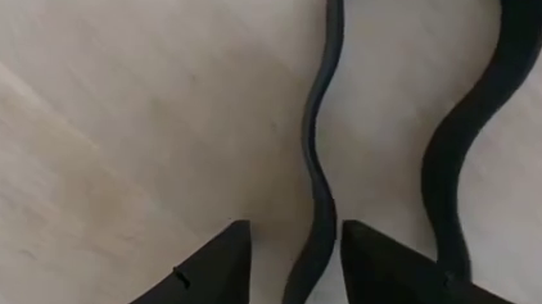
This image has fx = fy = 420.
The spot at (107, 155) is at a depth of 10.2cm.
From the viewpoint of this photo, the pale wooden table seen at (34, 125) is 9.9cm away.
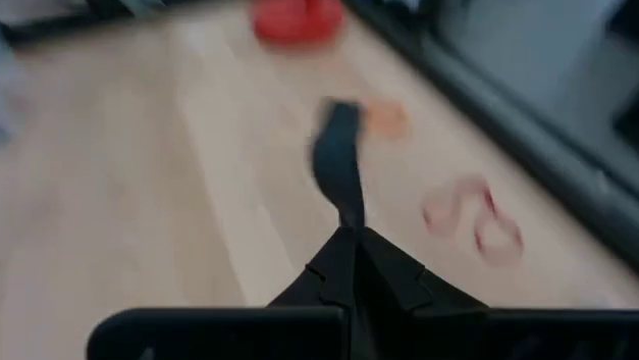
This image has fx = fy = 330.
The spot at (428, 213) is at a depth of 31.1cm.
From the viewpoint of this photo, the spot at (309, 61) is 46.1cm away.
